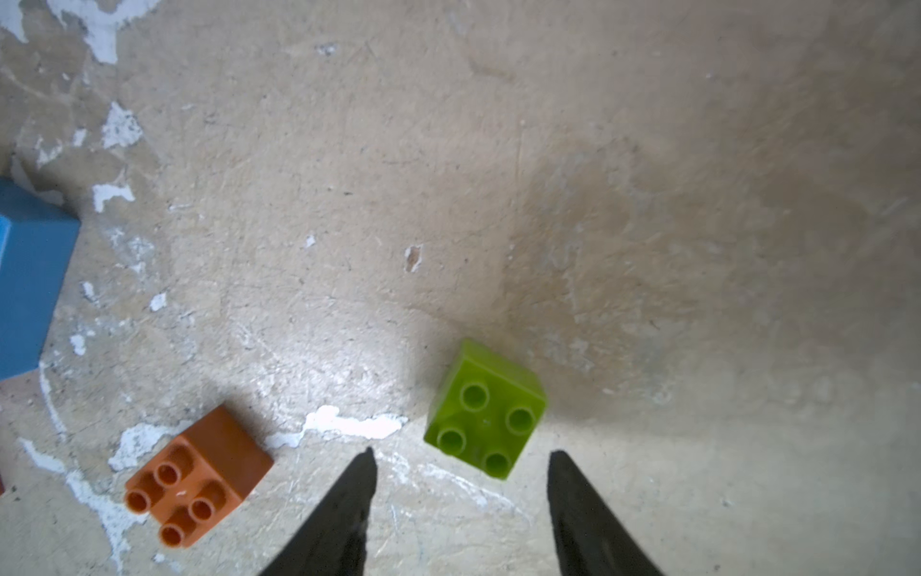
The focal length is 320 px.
Operator: Of the gripper's left or right sides in the wrist camera view, which one lacks the orange brick near (200,478)?
Robot: Right.
Operator: If the lime brick near (485,411) tows the orange brick near (200,478) behind it, which way is the pair heading in the image, left or right?
Robot: Right.
